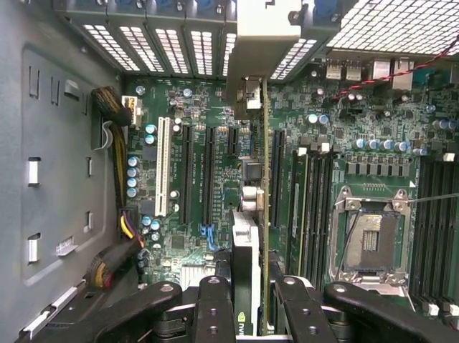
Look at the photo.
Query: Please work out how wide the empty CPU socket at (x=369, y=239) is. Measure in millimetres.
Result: approximately 77 millimetres
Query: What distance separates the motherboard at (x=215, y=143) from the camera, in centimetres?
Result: approximately 25.7 centimetres
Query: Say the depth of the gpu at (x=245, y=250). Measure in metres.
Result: approximately 0.123 metres
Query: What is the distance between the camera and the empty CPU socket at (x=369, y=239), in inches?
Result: approximately 10.6 inches
